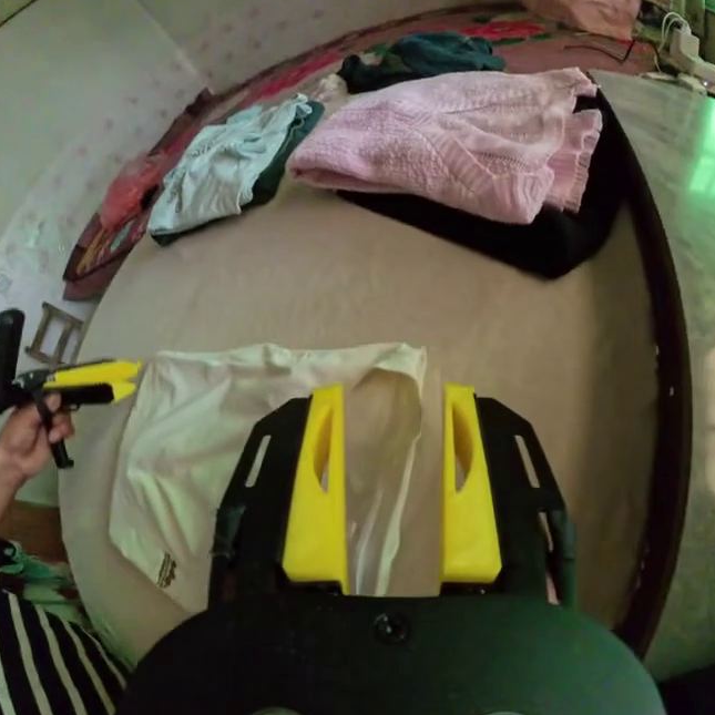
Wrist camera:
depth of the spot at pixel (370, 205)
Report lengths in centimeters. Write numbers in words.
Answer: thirty-two centimetres
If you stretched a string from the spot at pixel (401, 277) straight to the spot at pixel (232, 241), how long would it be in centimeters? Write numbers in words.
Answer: thirty centimetres
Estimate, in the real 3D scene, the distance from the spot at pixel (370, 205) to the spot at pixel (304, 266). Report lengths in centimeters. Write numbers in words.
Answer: ten centimetres
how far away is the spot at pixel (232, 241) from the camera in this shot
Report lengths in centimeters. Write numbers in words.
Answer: forty-three centimetres
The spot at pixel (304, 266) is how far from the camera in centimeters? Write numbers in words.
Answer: thirty-three centimetres
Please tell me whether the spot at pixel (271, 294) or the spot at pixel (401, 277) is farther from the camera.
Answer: the spot at pixel (271, 294)
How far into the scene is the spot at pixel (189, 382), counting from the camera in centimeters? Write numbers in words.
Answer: thirty-four centimetres
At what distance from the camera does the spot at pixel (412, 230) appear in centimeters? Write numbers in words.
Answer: twenty-nine centimetres
